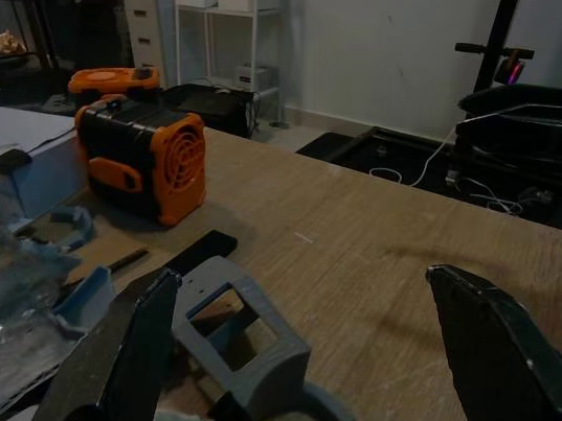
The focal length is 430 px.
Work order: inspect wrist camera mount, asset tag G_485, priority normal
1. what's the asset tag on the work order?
G_485
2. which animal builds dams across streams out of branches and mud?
Beavers build dams from branches and mud.
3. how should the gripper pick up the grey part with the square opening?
Grip it gently across one of the solid bars of its frame, clear of the clutter around it.
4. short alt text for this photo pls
Cluttered wooden workbench in a dim room
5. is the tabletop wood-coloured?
Yes, the tabletop has a light brown wood look.
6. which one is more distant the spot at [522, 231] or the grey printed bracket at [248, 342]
the spot at [522, 231]
